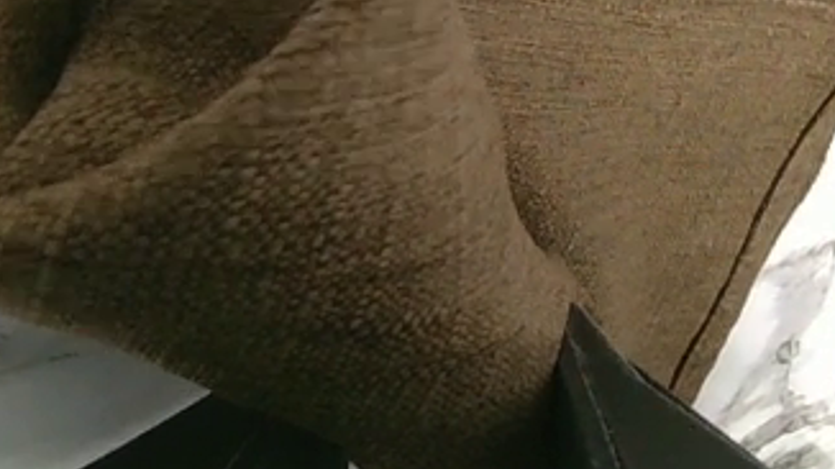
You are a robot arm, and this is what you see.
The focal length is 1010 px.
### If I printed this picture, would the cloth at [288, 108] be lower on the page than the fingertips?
no

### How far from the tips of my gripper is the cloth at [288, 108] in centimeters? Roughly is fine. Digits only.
7

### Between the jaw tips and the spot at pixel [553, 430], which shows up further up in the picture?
the jaw tips

